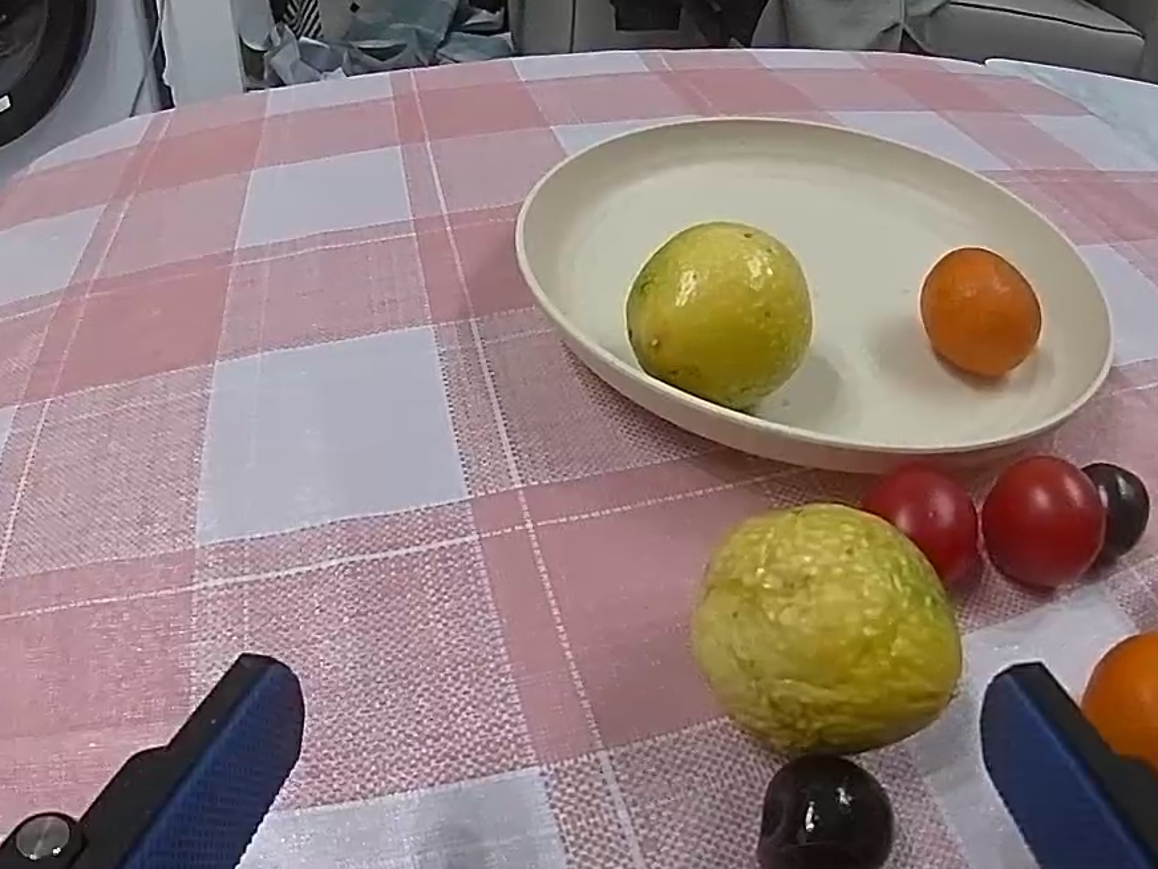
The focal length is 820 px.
Question: If the cream plate at 865,207 swapped spots with whatever lies at the centre of the frame, would the cream plate at 865,207 head right or left?
Answer: left

Question: Panning which way, right or left, would carry the big yellow-green fruit at 821,622 out of view before it ever reaches the centre?
Answer: left

